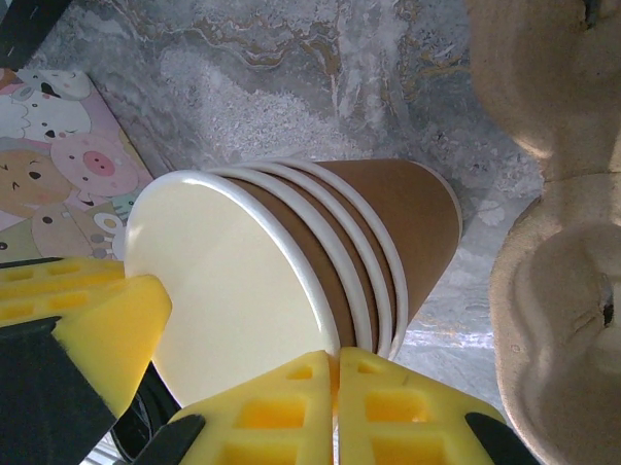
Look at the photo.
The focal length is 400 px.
Camera distance of the brown pulp cup carrier at (x=566, y=42)? No need to be exact. Tell me briefly. Roughly 5 inches from the viewpoint.
Lateral offset, tool tip to the brown pulp cup carrier at (x=566, y=42)? No need to be exact. Tell me briefly. Maybe 3 inches right.
Which way in the onboard image, up or down, gets the tool pointing at the brown pulp cup carrier at (x=566, y=42)? Answer in a sentence. It's up.
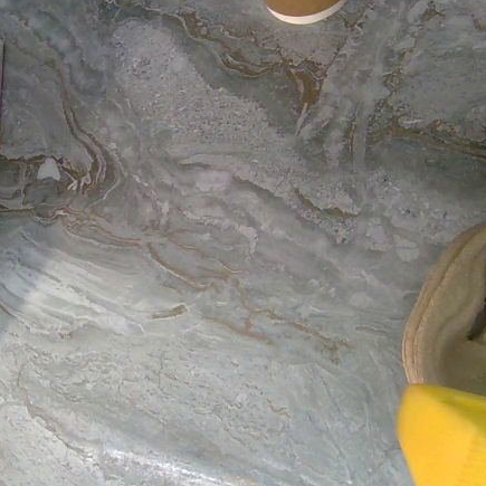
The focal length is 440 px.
Camera distance of the brown pulp cup carrier at (x=464, y=302)? No need to be exact. Tell me briefly. Roughly 7 inches from the viewpoint.
Lateral offset, tool tip to the brown pulp cup carrier at (x=464, y=302)? No need to be exact. Tell me briefly. Maybe 5 inches right.
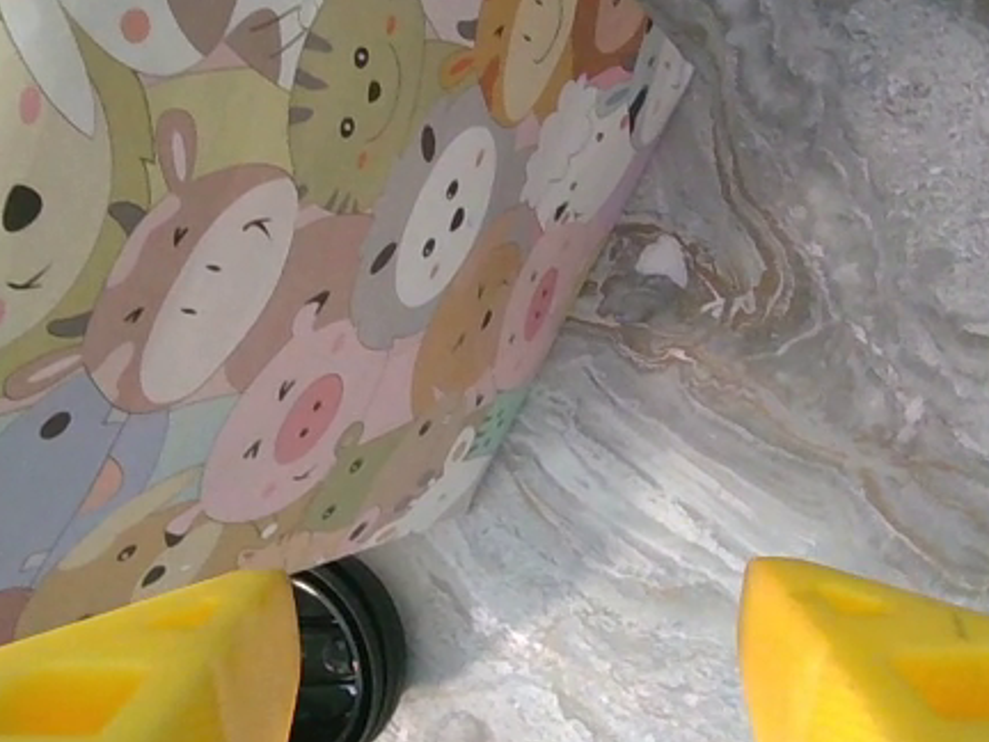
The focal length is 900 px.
Camera distance of the gift bag at (x=310, y=117)? No need to be exact. Tell me briefly. Roughly 7 inches from the viewpoint.
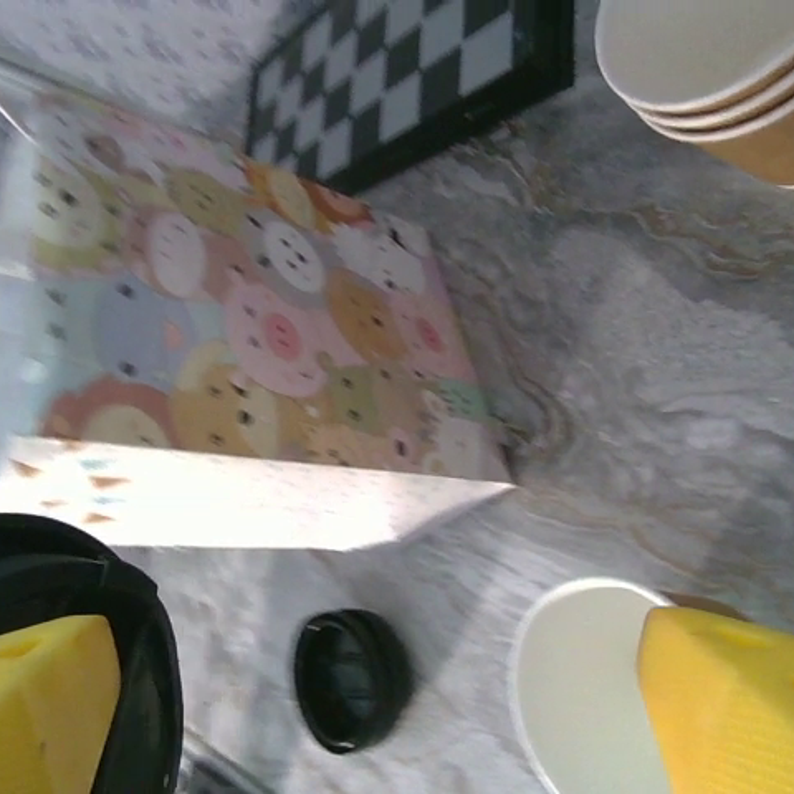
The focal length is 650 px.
Camera distance of the tan paper cup at (x=672, y=57)? No need to be exact. Tell me briefly. Roughly 9 inches from the viewpoint.
